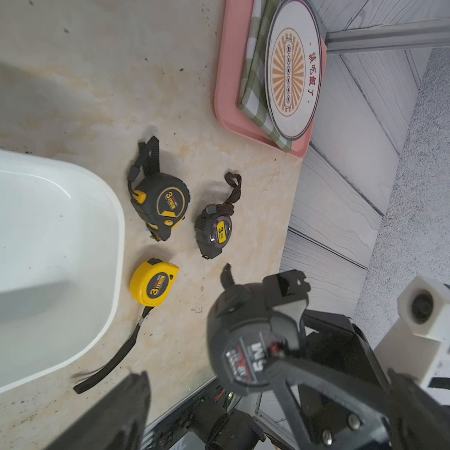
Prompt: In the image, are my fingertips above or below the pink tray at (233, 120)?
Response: below

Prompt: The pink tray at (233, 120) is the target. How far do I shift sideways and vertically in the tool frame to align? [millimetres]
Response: 37 millimetres to the left / 65 millimetres up

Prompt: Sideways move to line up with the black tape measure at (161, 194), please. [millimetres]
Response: 112 millimetres to the left

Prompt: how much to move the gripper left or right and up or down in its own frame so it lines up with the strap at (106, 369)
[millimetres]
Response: 200 millimetres to the left / 203 millimetres down

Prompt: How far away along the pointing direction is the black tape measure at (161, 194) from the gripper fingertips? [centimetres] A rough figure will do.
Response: 22 centimetres

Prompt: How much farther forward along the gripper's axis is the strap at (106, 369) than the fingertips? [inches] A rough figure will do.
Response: 6 inches

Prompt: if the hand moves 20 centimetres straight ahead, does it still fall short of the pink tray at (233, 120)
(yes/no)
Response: yes

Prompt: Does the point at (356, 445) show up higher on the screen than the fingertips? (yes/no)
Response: no

